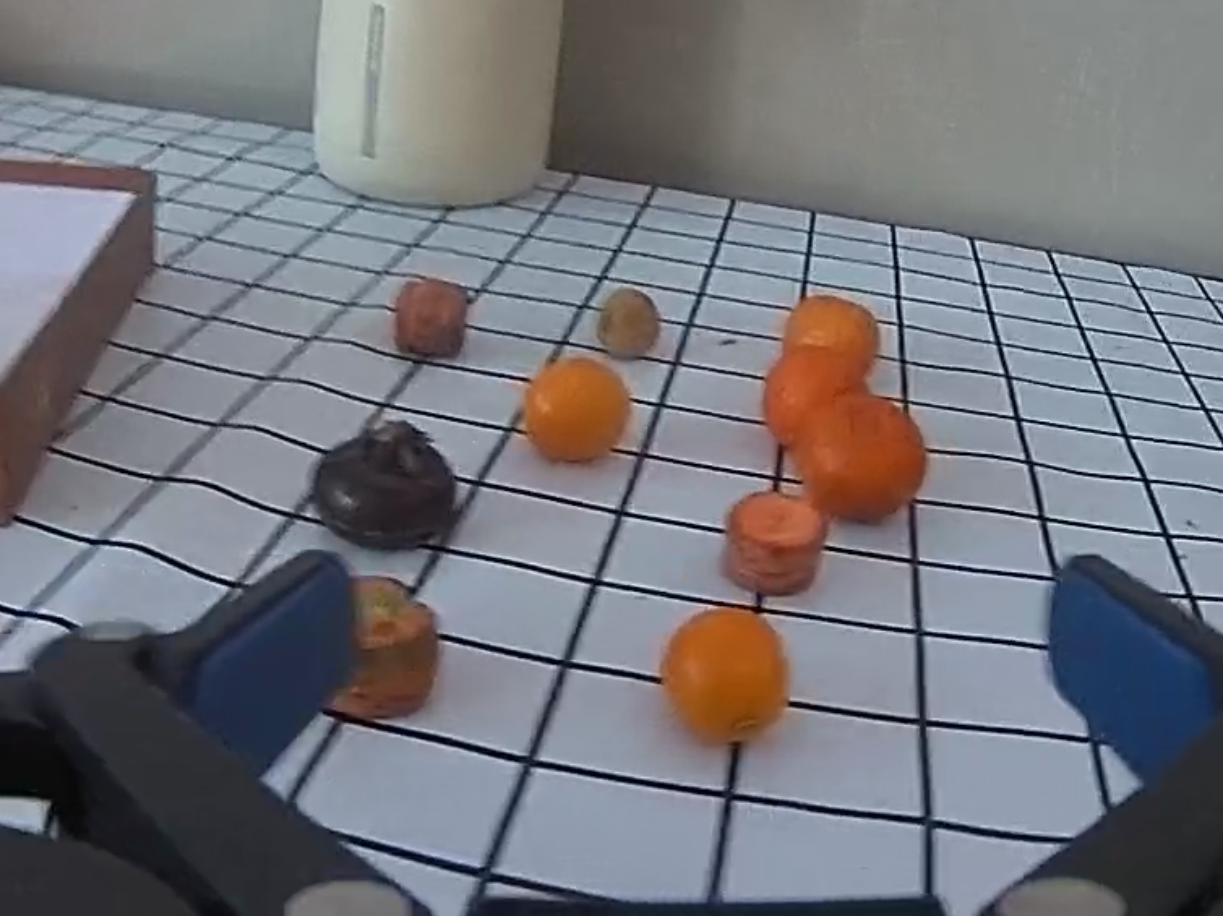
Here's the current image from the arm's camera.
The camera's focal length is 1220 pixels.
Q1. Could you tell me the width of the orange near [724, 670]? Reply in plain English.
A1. Measured across, the orange near [724, 670] comes to 2.9 centimeters.

